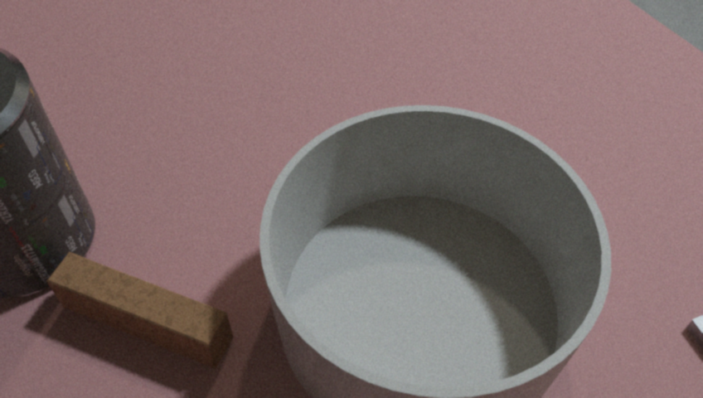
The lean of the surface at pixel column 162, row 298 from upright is 90 degrees.
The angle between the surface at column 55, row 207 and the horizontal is 90 degrees.
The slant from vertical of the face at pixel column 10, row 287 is 0 degrees.
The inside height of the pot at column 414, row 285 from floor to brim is 0.065 m.
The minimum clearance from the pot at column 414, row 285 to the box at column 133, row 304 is 0.021 m.
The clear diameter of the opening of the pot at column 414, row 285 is 0.142 m.
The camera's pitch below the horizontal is 53 degrees.
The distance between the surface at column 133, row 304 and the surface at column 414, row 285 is 0.138 m.
